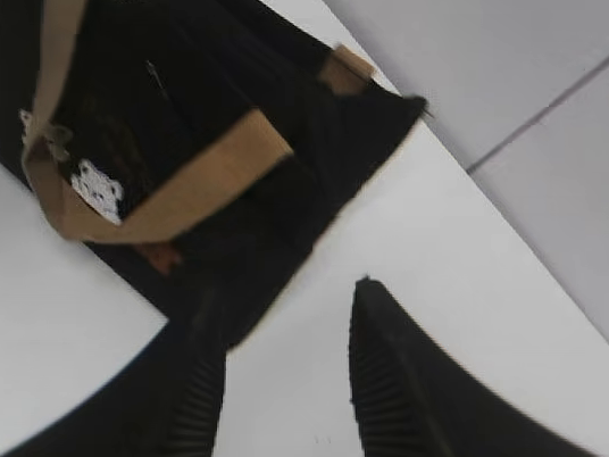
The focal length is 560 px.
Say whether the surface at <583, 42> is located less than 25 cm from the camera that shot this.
No.
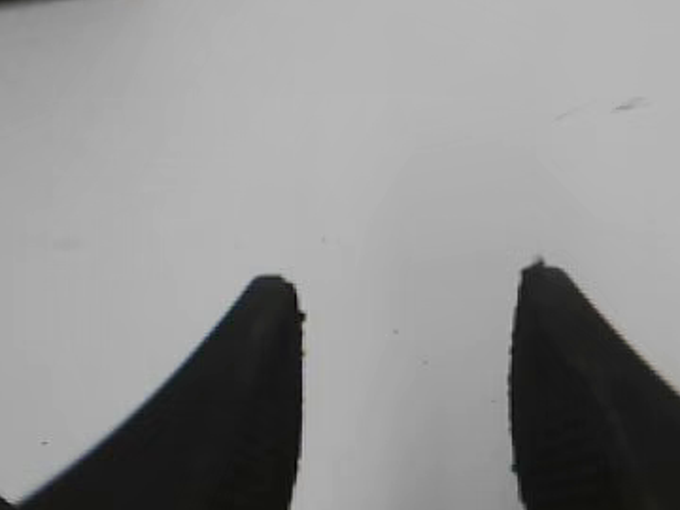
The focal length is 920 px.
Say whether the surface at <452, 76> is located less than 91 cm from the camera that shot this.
Yes.
